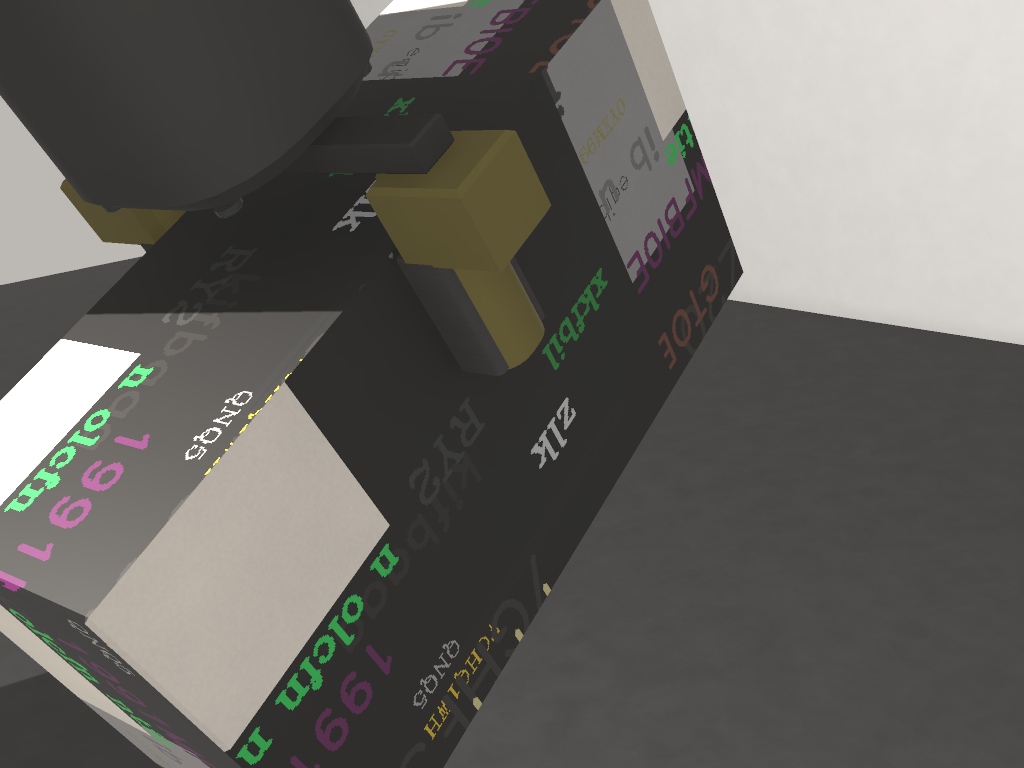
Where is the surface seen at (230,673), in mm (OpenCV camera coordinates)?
(-45, 46, 188)

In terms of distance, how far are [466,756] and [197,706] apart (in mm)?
1447

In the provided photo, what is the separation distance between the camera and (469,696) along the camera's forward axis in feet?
0.777

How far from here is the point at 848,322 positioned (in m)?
3.060

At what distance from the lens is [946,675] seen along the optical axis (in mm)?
1598

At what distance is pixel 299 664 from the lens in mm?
199

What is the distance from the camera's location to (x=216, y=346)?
0.205 m

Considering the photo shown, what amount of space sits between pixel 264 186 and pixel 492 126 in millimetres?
52

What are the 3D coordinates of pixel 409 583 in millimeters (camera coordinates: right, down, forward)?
(-19, 37, 218)

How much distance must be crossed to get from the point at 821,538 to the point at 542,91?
1.870 meters

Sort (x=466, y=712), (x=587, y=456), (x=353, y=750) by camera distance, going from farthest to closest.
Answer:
(x=587, y=456)
(x=466, y=712)
(x=353, y=750)

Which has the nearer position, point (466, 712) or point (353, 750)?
point (353, 750)

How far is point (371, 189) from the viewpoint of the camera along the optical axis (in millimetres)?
193

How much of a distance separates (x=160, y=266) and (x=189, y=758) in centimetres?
9.5

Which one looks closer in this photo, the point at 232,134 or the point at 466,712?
the point at 232,134

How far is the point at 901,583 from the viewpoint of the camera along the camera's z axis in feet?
6.011

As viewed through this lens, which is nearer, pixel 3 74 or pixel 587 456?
pixel 3 74

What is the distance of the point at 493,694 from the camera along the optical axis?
1687mm

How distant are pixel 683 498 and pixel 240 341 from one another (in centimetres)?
205.1

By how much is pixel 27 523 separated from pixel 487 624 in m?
0.092

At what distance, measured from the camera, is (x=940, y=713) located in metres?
1.524

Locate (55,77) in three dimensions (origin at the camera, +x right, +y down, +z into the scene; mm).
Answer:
(-70, -47, 181)

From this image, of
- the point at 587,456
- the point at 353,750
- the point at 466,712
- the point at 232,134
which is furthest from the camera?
the point at 587,456
